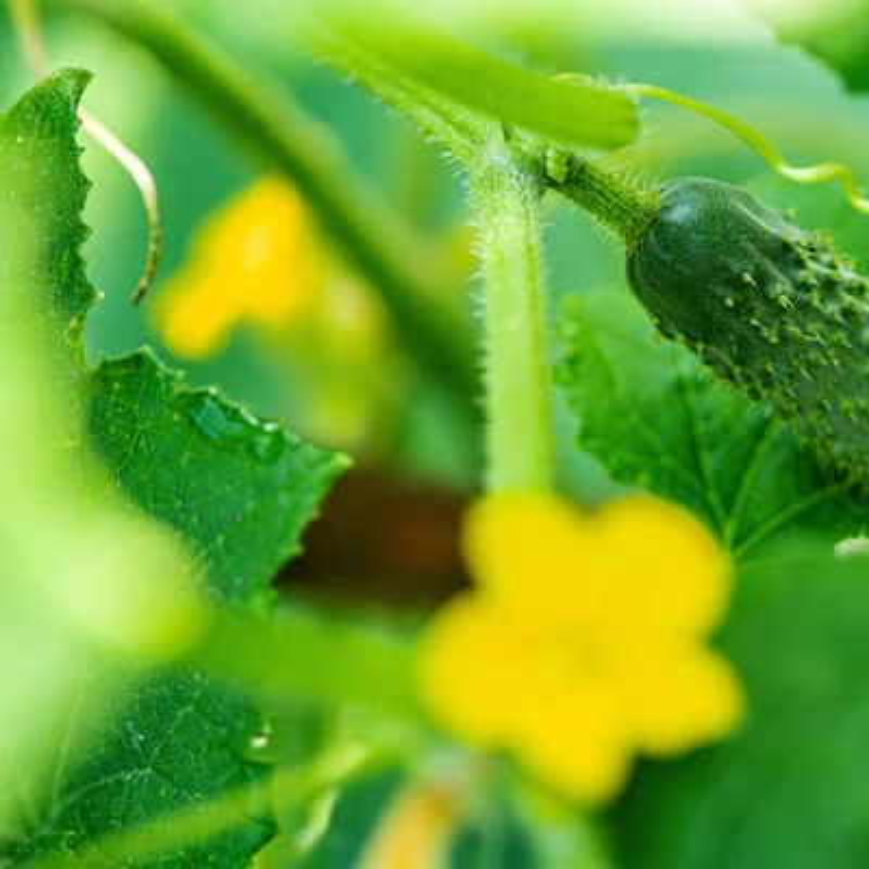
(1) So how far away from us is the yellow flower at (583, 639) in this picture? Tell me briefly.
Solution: It's 24.9 cm away.
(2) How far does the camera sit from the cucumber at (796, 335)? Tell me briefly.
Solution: Looks like 36.0 cm.
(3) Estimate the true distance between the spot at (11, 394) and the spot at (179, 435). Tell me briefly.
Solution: Just about 2.3 cm.
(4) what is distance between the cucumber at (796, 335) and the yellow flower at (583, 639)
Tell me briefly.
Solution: Estimated: 11.8 cm.
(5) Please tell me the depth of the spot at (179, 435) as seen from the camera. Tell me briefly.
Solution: Depth: 33.9 cm.
